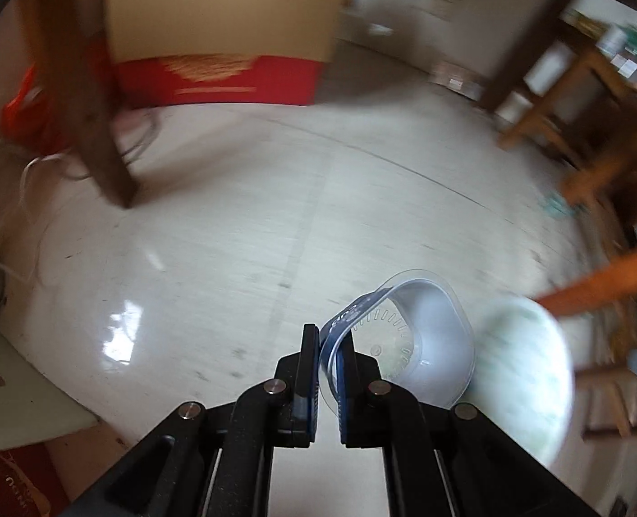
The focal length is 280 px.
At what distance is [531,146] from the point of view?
61.6 centimetres

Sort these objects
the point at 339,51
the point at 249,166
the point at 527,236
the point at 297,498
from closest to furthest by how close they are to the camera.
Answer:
the point at 297,498
the point at 249,166
the point at 527,236
the point at 339,51

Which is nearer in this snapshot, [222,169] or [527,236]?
[222,169]

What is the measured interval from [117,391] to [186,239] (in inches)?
7.41

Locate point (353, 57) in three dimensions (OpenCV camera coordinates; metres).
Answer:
(0.076, -0.462, 0.510)

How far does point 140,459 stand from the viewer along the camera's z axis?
0.04m

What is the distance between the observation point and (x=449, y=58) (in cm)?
56.7

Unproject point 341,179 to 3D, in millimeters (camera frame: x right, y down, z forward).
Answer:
(31, -106, 363)

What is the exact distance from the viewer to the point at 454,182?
425 mm

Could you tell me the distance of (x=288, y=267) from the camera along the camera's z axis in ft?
1.00

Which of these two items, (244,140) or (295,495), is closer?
(295,495)

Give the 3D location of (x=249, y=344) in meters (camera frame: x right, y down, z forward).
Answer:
(-0.071, 0.087, 0.266)

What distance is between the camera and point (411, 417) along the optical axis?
6.0cm

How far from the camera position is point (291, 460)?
0.23m

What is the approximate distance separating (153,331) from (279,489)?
21.4 centimetres

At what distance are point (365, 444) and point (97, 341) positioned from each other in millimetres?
302

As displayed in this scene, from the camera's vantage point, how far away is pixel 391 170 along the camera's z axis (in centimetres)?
39.3

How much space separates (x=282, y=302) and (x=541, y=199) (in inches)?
26.25

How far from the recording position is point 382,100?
0.46 meters

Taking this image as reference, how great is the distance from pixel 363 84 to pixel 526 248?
0.46 m

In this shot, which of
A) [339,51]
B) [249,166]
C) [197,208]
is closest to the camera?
[197,208]

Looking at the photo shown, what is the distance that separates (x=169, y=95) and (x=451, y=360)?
20.06 inches

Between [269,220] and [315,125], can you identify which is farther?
[315,125]
